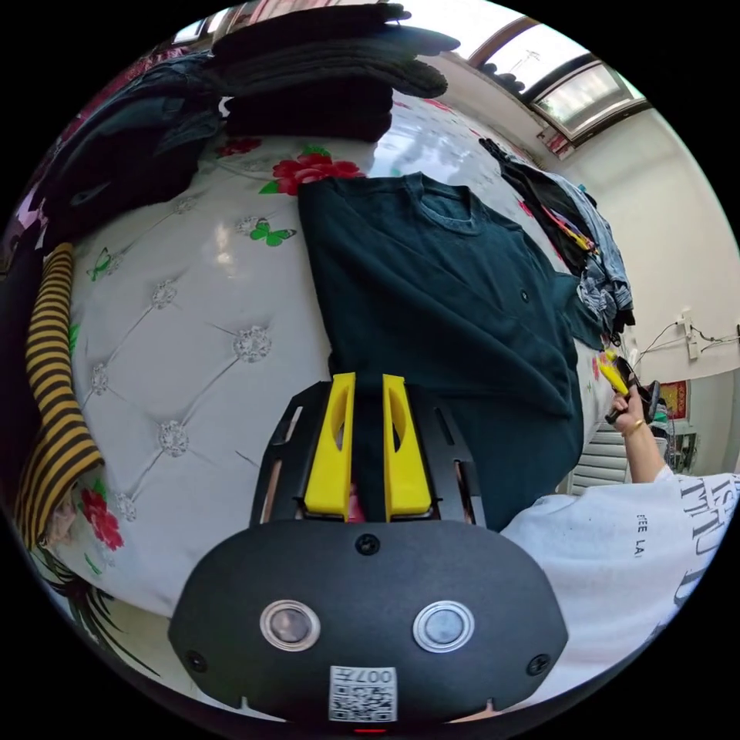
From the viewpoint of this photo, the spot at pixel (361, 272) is 19.7 cm away.
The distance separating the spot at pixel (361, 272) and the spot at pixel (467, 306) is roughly 14.7 cm.
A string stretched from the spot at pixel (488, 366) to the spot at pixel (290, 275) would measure 24.2 cm.
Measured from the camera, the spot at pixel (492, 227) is 32.8 cm away.
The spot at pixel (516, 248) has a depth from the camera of 33.8 cm.
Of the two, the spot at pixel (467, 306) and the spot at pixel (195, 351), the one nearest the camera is the spot at pixel (195, 351).
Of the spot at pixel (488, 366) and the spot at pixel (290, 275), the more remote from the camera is the spot at pixel (488, 366).
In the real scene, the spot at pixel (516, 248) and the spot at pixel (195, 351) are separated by 54.5 cm, point to point.
